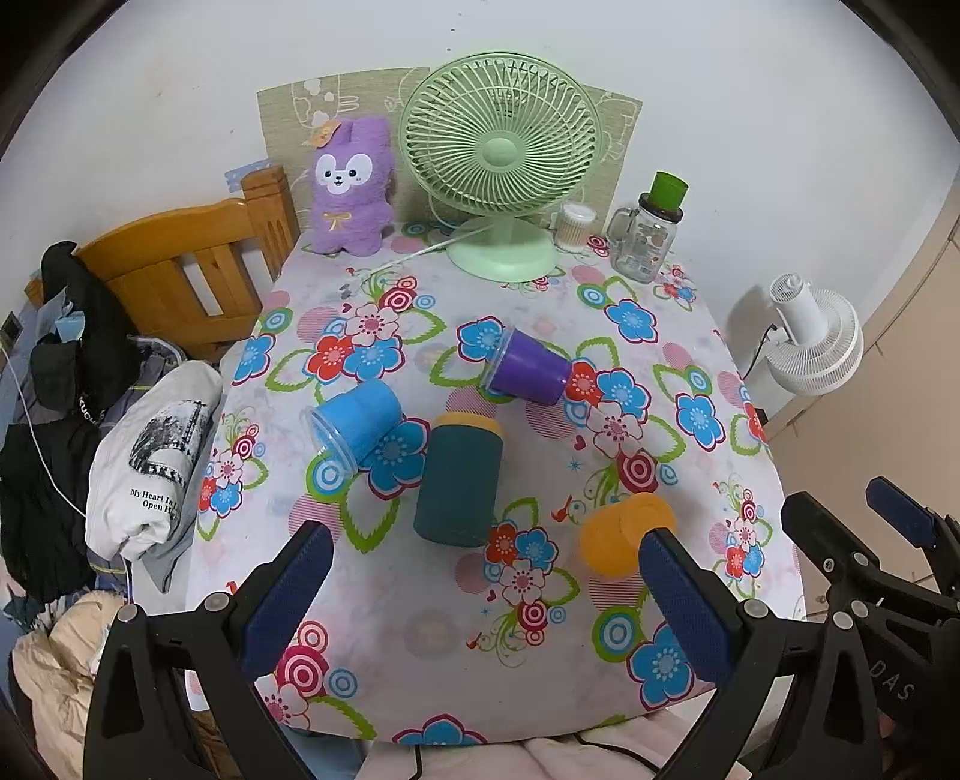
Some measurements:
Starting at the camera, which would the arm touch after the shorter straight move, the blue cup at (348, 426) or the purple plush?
the blue cup

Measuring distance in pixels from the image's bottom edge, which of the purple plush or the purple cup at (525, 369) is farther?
the purple plush

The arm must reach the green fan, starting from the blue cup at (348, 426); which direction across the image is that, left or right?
right

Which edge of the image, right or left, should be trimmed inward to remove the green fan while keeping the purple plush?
right

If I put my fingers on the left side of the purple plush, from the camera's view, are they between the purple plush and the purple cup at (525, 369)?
no

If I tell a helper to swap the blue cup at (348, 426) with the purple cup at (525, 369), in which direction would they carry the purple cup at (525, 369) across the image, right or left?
left

